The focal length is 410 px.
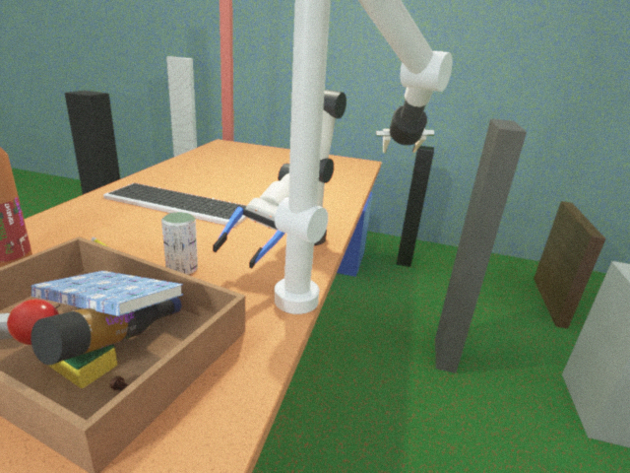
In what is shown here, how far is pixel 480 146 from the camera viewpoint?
2699 mm

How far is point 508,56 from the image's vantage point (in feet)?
8.071

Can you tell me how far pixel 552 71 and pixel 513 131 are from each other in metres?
1.442

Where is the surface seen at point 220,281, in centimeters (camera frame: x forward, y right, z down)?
(85.2, -19.6, 9.3)

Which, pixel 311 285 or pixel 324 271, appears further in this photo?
pixel 324 271

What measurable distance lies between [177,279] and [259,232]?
0.379 metres

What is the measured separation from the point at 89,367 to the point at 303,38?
54.9 centimetres

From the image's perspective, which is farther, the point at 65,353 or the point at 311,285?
the point at 311,285

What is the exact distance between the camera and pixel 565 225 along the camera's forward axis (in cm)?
229.7

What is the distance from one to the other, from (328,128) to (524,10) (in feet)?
6.937

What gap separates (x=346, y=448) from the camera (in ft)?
4.721

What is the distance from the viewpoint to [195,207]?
3.795ft

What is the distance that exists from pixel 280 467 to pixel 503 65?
2472 millimetres

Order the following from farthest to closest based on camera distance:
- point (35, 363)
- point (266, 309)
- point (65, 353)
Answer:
1. point (266, 309)
2. point (35, 363)
3. point (65, 353)

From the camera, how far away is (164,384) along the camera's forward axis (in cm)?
54.0

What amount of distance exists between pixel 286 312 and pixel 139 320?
262 millimetres

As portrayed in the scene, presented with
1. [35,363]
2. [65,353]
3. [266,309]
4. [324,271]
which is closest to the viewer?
[65,353]

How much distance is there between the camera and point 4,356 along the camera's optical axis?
61.6cm

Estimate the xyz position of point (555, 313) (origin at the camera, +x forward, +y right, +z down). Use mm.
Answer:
(2217, 1304, 419)

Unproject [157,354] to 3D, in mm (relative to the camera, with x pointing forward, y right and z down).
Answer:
(643, -248, 185)

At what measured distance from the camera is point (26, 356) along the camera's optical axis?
0.619 m

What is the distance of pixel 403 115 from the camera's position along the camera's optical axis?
2.788ft
